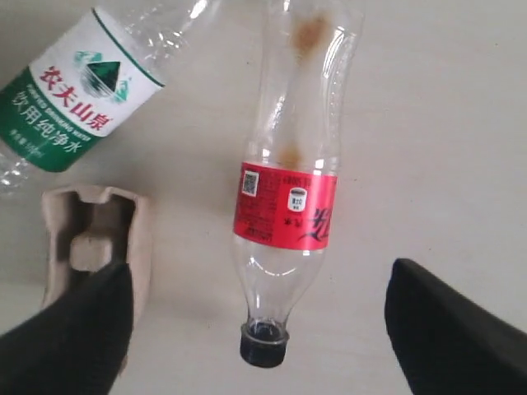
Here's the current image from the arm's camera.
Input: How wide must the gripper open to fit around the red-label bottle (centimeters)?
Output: That'd be about 5.8 cm.
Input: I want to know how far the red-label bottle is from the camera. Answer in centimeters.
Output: 23.2 cm or so.
